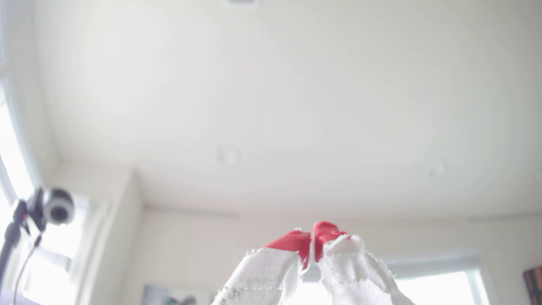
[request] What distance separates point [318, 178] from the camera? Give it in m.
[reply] About 1.74 meters.
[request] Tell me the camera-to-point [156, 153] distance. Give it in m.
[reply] About 1.68 meters.
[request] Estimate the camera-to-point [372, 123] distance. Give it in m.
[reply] About 1.54 meters.
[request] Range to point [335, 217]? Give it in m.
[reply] About 1.91 meters.
